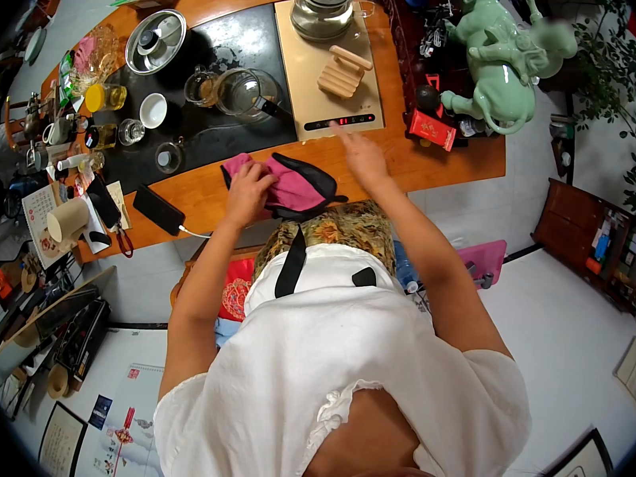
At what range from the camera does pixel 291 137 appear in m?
0.523

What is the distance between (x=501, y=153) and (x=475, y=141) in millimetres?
119

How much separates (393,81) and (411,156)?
0.640 ft

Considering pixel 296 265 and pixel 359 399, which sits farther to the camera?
pixel 296 265

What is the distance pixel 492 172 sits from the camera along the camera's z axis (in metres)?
0.550

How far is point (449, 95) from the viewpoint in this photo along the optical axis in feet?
1.237

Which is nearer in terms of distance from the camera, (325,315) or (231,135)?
(325,315)

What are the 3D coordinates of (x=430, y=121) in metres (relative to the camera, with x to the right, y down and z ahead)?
(0.230, -0.237, 0.420)

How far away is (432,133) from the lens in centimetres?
42.8

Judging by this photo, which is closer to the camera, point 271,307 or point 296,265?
point 271,307

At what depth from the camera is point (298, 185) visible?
1.782 feet

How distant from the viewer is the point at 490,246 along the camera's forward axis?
4.065 ft

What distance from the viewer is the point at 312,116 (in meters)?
0.492

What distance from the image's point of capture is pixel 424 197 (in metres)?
1.385

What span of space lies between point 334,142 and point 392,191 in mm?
197

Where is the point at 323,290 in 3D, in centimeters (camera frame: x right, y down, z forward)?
(0.8, 7.6, 35.1)

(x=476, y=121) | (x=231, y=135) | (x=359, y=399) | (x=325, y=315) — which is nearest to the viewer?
(x=359, y=399)

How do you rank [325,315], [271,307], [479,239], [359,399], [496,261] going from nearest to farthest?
[359,399] < [325,315] < [271,307] < [496,261] < [479,239]

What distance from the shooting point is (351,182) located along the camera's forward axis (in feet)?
1.840

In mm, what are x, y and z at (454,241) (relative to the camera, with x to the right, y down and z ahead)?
(870, 26, 1388)

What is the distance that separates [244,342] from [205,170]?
42.3 centimetres

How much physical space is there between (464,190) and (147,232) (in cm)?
166.2

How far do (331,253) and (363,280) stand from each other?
0.095 metres
